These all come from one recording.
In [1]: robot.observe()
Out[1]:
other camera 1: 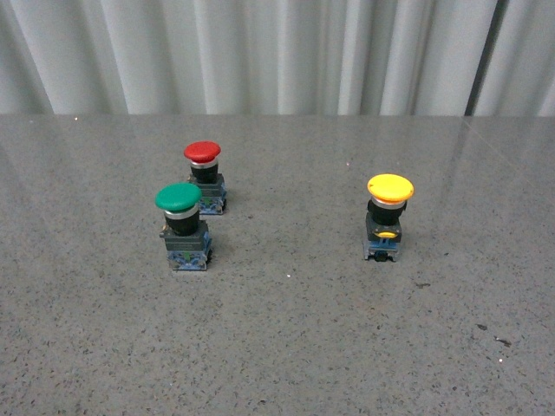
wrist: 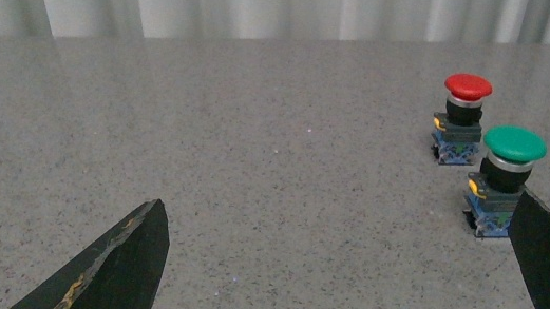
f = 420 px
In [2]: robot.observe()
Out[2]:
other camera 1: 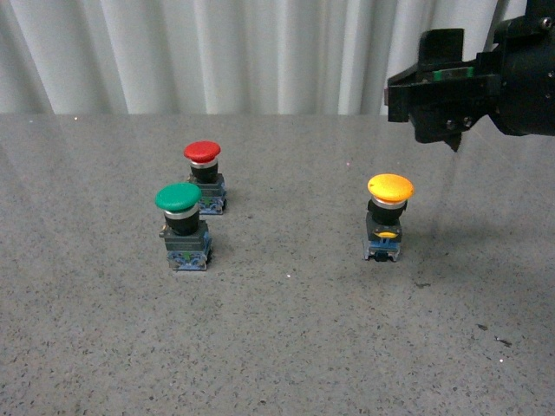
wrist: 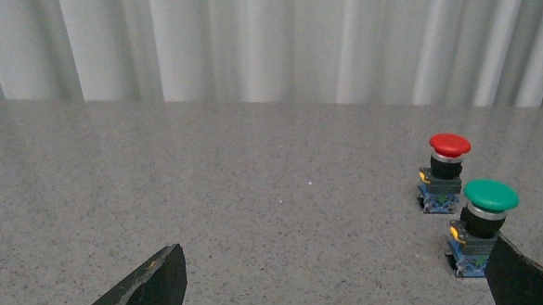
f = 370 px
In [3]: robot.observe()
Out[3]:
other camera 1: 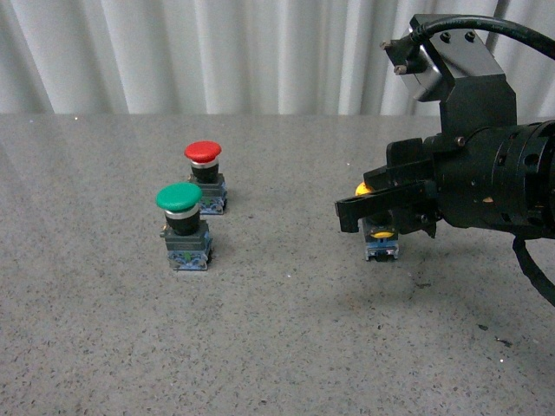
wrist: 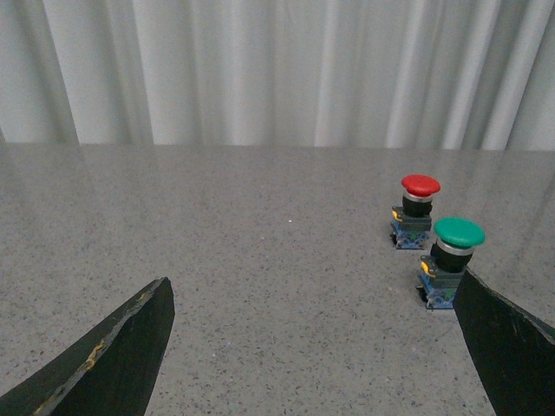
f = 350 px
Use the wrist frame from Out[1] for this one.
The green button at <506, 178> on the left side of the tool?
no
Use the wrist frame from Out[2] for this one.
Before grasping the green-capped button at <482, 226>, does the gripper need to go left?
no
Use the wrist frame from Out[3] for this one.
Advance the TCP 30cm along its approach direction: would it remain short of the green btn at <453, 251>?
no
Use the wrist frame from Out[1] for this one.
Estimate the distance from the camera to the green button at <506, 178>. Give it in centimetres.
27.7cm from the camera.
